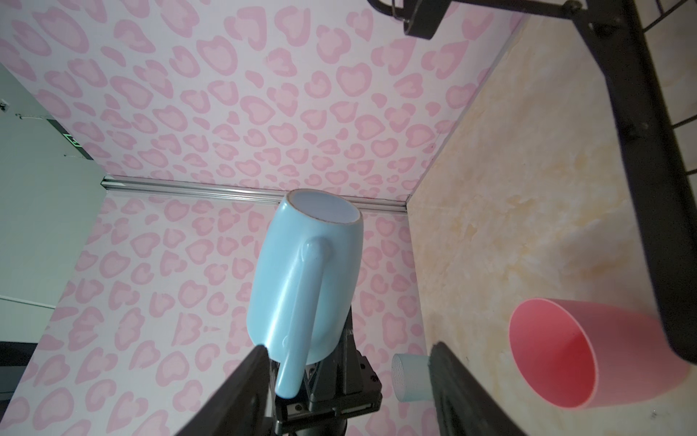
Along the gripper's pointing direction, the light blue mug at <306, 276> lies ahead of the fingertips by 2 in.
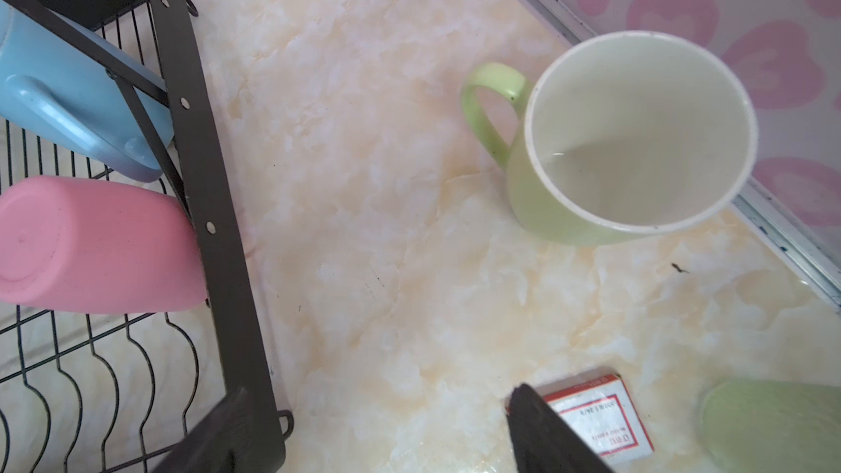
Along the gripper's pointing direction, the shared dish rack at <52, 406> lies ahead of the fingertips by 4 in.
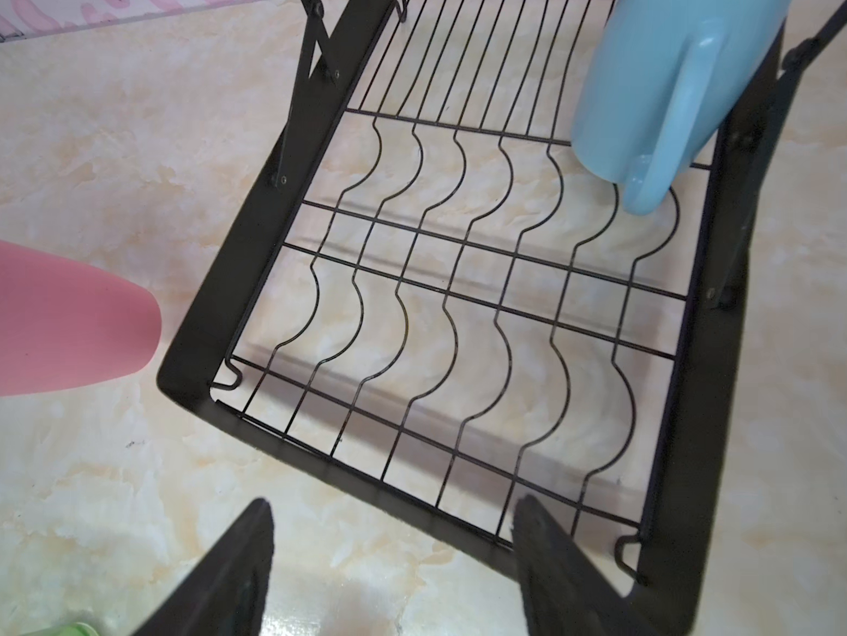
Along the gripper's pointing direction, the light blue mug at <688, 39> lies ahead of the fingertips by 6 in.
